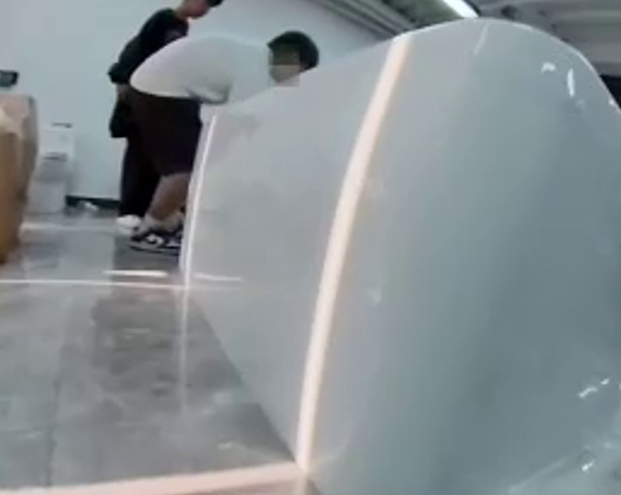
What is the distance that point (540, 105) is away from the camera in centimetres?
29.2

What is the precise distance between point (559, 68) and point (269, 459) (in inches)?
23.20

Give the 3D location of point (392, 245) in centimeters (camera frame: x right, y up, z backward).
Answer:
(7.9, 0.4, -37.2)

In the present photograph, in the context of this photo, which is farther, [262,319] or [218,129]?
[218,129]

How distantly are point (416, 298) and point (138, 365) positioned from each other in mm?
640

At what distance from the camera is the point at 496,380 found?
0.34 m

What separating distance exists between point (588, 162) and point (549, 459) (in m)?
0.54

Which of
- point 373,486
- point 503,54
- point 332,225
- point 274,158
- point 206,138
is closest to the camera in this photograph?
point 503,54

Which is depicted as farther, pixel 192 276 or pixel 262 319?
pixel 192 276

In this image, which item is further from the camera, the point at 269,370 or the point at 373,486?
the point at 269,370

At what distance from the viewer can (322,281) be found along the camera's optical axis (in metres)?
0.47

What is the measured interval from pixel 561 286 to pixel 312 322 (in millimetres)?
312

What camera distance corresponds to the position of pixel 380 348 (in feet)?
1.20

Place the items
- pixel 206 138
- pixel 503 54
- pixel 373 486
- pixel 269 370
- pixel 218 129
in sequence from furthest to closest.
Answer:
pixel 206 138, pixel 218 129, pixel 269 370, pixel 373 486, pixel 503 54

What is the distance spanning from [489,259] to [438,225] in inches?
2.20

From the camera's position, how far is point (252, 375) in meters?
0.69

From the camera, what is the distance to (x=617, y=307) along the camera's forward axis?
44.6 cm

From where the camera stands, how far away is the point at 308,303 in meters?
0.50

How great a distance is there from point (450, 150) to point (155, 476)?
0.52 metres

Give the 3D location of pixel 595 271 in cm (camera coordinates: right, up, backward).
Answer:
(35.3, -0.6, -38.0)

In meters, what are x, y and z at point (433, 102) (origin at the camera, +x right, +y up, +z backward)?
(0.107, 0.146, -0.358)

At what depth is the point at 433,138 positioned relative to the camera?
1.148 ft

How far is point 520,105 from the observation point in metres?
0.30
